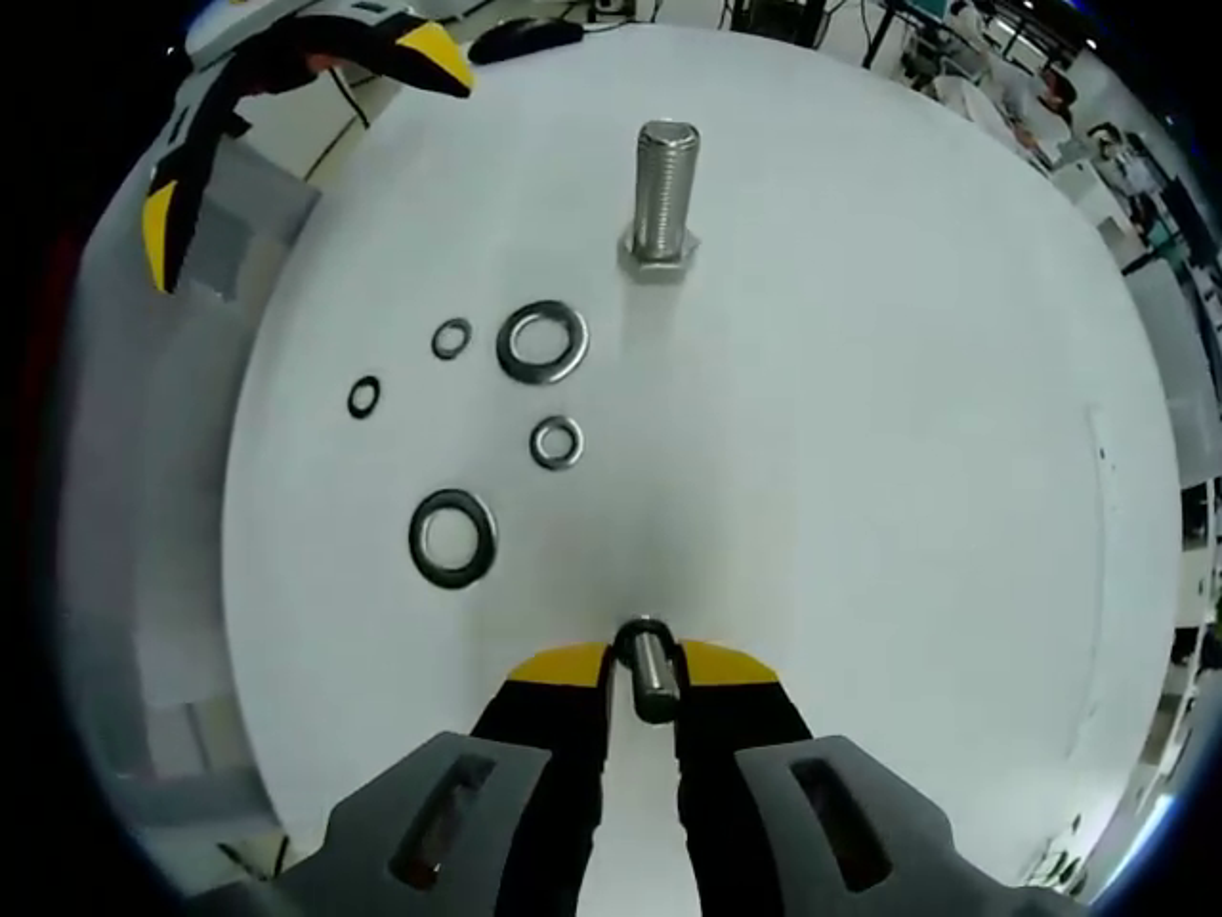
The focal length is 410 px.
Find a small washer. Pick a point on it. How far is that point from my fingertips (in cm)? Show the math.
Where the fingertips would meet: pixel (637, 649), depth ≈ 12.5 cm
Small washer: pixel (554, 425), depth ≈ 14.2 cm
Ahead = object depth − fingertip depth = 14.2 − 12.5 = 1.7 cm
Right of the fingertips ≈ -2.9 cm
Down from the fingertips ≈ -7.6 cm
Straight-line distance = √(ahead² + right² + down²) = √(1.7² + (-2.9)² + (-7.6)²) = 8.3 cm
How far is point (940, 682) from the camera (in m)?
0.120
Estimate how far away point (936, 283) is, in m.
0.160
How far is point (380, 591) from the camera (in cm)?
13.0
